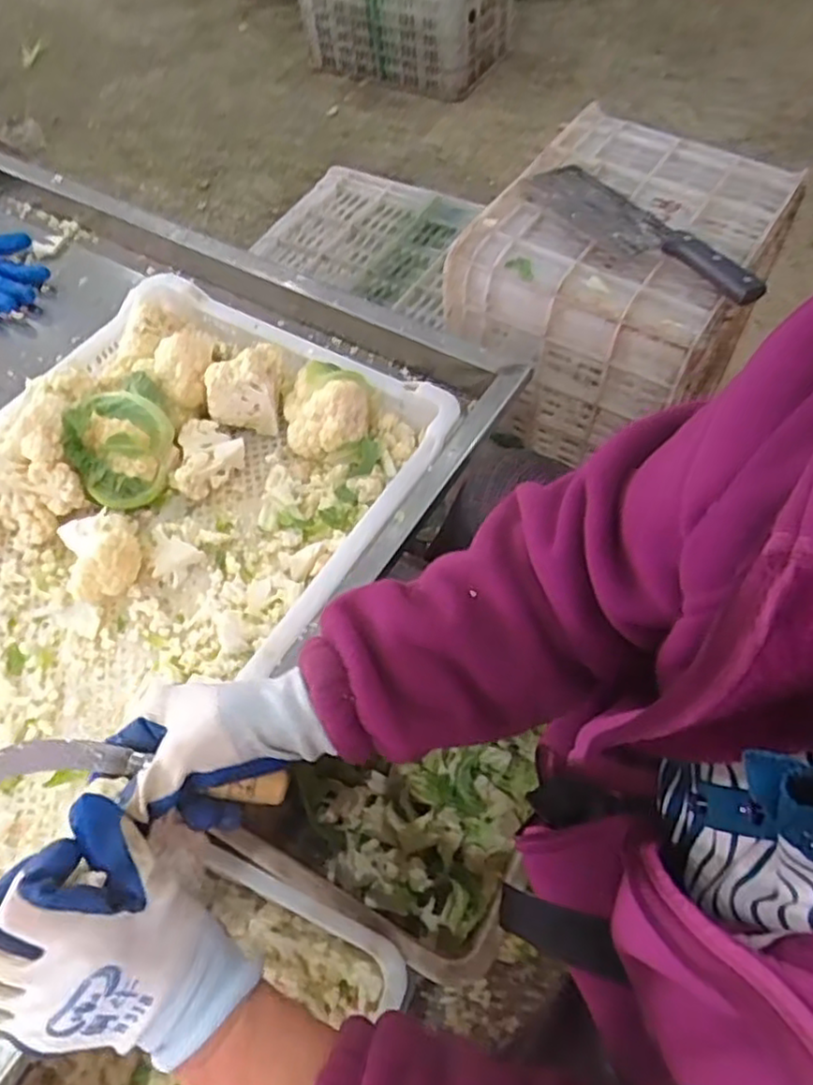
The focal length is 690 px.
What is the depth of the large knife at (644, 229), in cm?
71.7
